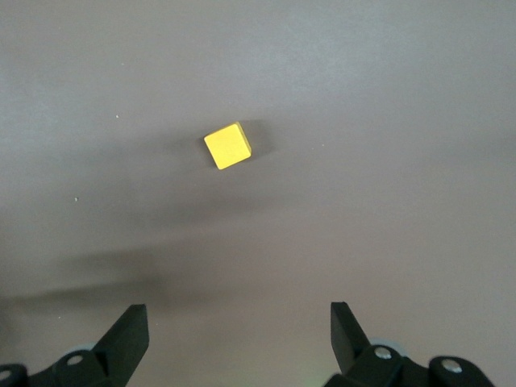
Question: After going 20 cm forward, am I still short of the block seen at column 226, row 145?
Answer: Yes

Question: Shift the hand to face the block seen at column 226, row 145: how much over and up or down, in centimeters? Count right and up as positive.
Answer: [-3.2, 9.6]

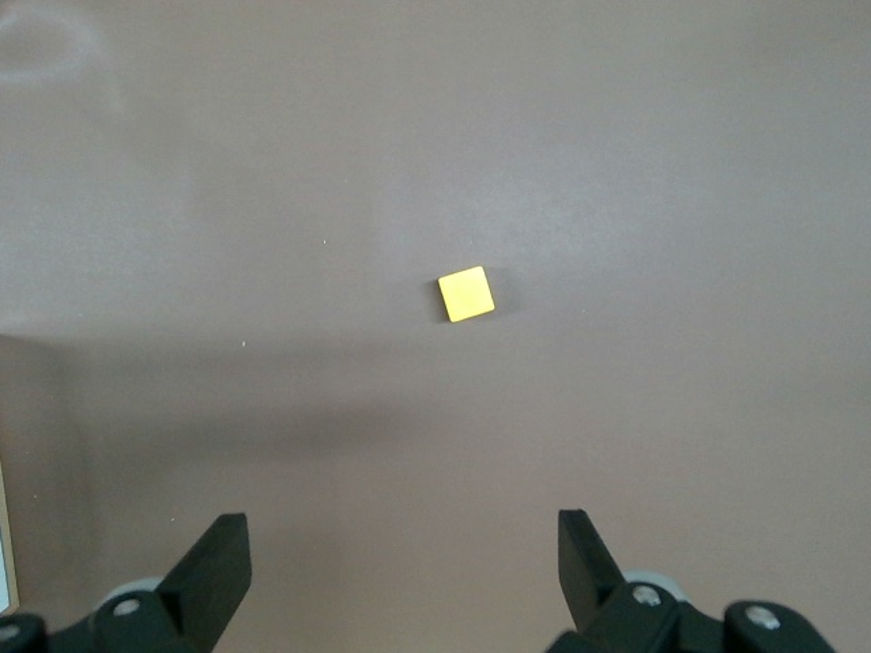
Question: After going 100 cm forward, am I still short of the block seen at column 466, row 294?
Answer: No

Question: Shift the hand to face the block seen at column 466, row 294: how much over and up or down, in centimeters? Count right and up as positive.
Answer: [4.5, 4.9]

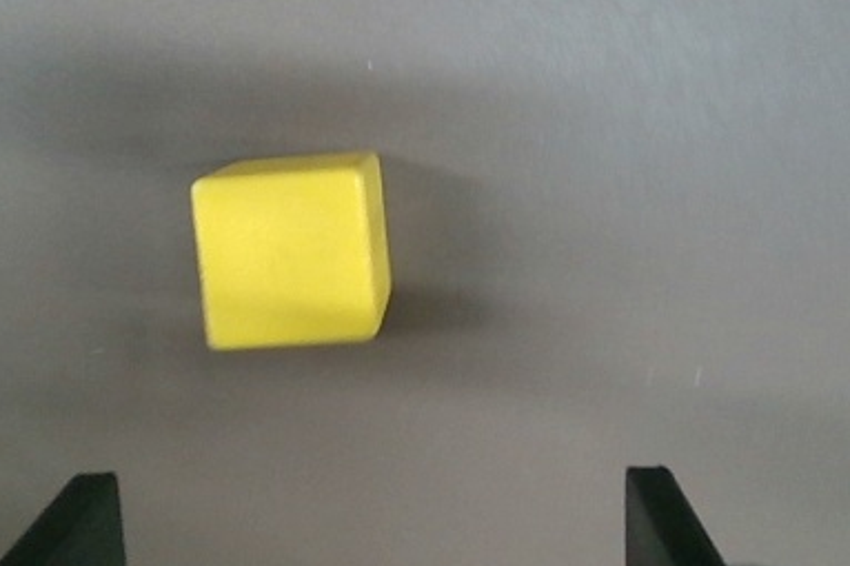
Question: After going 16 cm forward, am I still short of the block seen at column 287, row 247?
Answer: No

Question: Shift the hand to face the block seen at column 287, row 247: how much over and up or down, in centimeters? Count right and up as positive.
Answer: [-3.0, 2.9]

